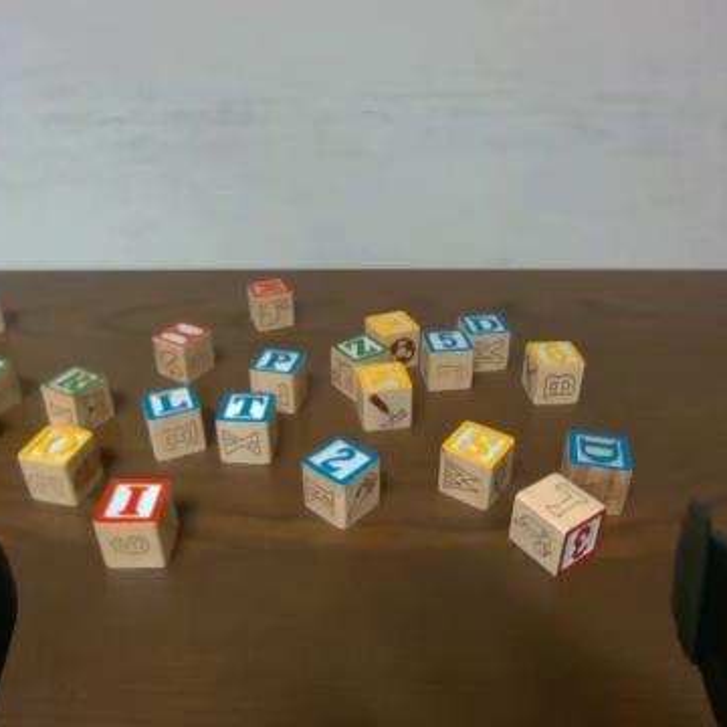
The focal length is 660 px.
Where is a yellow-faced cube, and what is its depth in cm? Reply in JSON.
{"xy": [477, 451], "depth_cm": 34.3}
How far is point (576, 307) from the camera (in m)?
0.55
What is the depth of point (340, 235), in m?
0.61
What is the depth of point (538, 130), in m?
0.56
